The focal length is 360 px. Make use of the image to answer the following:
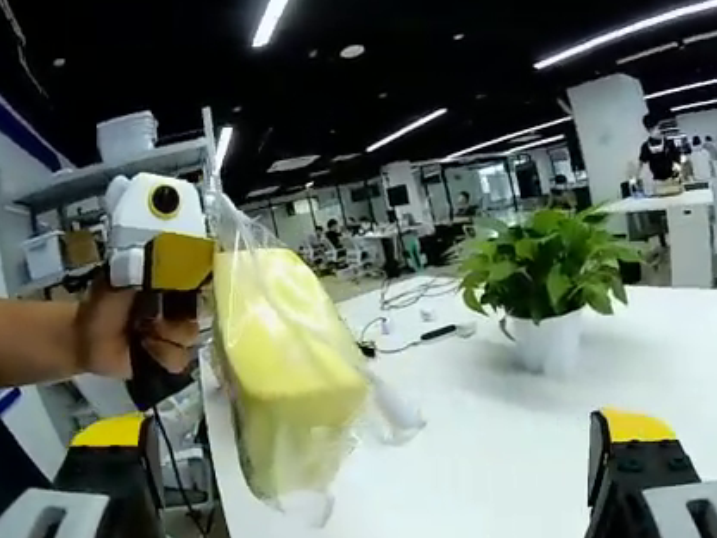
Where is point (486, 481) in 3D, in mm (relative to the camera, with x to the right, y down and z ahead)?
(172, 294, 415)

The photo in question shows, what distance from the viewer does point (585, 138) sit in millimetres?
4405

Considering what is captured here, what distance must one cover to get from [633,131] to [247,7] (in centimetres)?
493.1

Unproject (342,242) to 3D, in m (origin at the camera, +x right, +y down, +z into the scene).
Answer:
(-0.265, -0.432, 5.871)

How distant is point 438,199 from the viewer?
5.917 metres

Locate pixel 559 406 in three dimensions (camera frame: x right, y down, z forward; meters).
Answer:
(0.345, 0.241, 0.530)

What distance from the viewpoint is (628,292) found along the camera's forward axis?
90.8cm

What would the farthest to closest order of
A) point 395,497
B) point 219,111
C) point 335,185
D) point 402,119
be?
point 335,185
point 402,119
point 219,111
point 395,497

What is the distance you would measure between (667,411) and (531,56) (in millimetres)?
4430

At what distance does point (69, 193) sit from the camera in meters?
1.854

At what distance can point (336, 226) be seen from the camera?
5956 mm

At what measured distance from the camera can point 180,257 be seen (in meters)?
0.159

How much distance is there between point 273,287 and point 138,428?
0.069 m

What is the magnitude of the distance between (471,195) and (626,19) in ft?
12.352

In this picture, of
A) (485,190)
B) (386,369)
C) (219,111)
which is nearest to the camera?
(386,369)

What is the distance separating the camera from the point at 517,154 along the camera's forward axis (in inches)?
209.19

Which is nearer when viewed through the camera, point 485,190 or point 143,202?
point 143,202

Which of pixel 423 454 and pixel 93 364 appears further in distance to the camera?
pixel 423 454

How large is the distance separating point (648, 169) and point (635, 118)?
1335 millimetres

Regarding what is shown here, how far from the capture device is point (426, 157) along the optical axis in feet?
19.367

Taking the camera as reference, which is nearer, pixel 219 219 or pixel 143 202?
pixel 219 219

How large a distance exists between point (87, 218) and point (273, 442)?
3.623 m

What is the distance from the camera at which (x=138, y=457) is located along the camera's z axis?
0.075 metres
